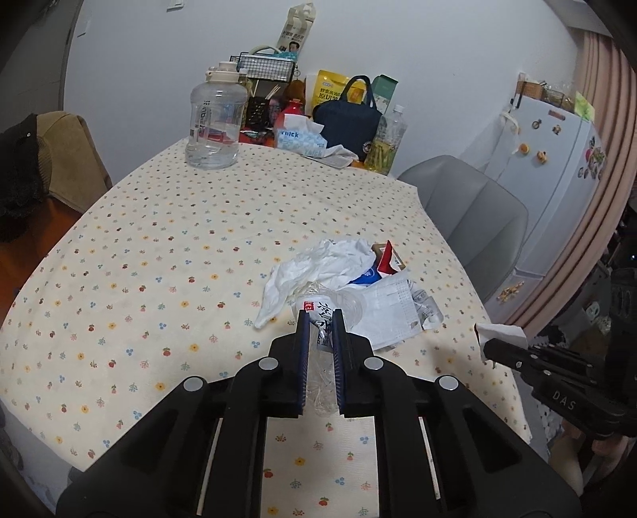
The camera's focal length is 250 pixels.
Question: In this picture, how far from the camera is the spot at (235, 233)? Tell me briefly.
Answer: About 314 mm.

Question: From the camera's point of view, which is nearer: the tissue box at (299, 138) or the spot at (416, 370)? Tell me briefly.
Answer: It's the spot at (416, 370).

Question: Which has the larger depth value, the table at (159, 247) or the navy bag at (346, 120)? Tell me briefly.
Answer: The navy bag, by depth.

